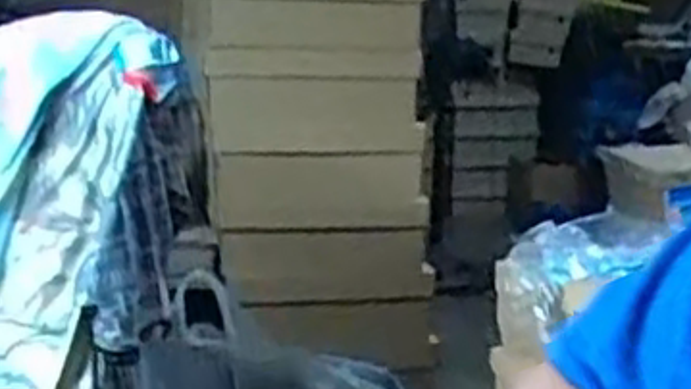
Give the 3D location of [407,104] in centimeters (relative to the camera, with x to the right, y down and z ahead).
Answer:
(9.9, -14.4, 197.2)

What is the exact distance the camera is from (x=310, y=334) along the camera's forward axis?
6.215 feet

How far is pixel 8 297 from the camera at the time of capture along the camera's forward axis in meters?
1.31

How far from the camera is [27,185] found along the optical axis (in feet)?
4.26

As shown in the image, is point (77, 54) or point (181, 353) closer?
point (77, 54)

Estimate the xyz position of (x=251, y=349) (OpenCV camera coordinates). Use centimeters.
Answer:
(-14.3, 23.4, 183.6)

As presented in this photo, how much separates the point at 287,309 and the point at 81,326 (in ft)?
2.47

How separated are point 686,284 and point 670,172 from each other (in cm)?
219.6

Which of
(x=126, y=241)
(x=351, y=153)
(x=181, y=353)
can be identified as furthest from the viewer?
(x=351, y=153)

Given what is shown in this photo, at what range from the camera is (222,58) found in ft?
6.03

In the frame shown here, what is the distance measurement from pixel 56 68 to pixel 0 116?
0.09m

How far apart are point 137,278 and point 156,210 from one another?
0.09 metres

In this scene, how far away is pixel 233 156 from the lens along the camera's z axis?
187.0 cm

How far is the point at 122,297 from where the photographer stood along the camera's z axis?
1143mm

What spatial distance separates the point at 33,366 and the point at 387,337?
0.81 metres

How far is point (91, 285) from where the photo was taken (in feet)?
3.73

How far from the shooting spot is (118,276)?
1133 millimetres

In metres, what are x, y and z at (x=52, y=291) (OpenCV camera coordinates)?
(-0.306, 0.102, 1.273)

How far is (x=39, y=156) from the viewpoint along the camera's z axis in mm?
1278

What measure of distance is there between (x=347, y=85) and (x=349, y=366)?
1.489 feet

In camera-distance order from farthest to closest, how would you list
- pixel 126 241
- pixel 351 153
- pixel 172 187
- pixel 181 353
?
pixel 351 153 → pixel 181 353 → pixel 172 187 → pixel 126 241

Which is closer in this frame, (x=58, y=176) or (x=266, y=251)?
(x=58, y=176)
